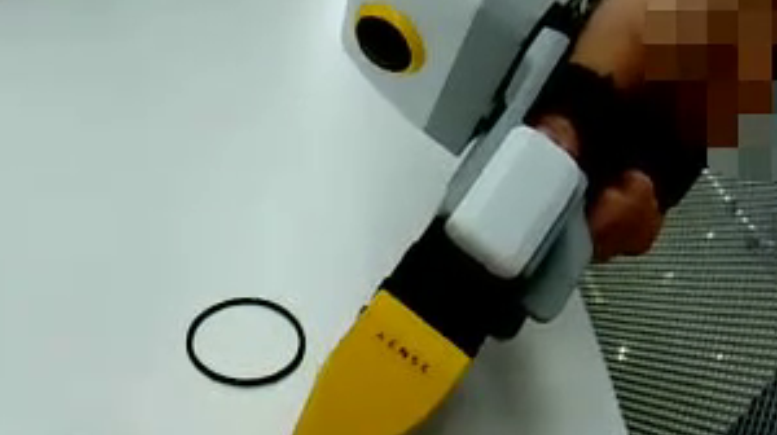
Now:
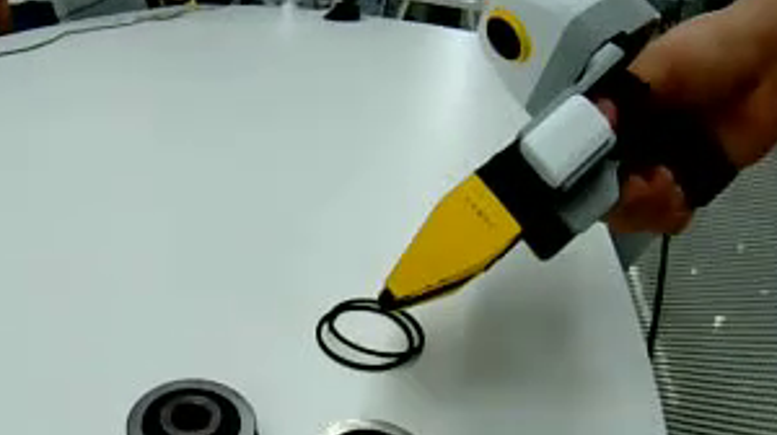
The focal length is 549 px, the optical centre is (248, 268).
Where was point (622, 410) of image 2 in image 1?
[565, 391]
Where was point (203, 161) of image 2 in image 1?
[54, 142]
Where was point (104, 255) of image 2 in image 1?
out of view
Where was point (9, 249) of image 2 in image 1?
out of view
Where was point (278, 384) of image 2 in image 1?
[143, 425]
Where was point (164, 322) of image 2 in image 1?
[9, 360]
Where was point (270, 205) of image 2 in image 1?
[128, 186]
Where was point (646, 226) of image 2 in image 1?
moved
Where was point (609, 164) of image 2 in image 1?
moved
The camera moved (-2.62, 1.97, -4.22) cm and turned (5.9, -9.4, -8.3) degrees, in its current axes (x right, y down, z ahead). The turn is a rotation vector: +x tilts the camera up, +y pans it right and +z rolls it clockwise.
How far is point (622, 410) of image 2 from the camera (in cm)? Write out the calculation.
Match in image 1: (565, 391)
Lens distortion: too large to triangulate
Depth by eye ~ 19.1 cm
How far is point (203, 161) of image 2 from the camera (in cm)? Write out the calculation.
Match in image 1: (54, 142)
Lens distortion: too large to triangulate
Depth by eye ~ 41.1 cm
